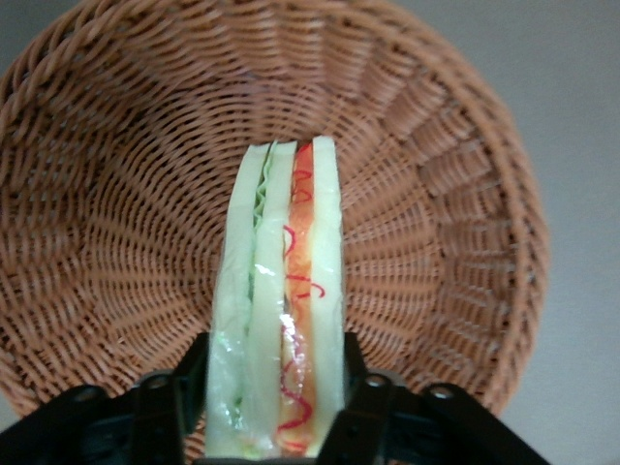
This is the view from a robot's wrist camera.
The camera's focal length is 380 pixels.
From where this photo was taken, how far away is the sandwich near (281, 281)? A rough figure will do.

~15 cm

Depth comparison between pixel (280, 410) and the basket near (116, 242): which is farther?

the basket near (116, 242)

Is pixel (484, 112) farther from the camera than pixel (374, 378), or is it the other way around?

pixel (484, 112)

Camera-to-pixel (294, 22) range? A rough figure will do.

~17 cm

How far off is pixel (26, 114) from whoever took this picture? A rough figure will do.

~17 cm

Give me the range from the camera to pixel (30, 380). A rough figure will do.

~21 cm

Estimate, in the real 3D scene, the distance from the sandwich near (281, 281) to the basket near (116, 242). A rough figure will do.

~14 cm

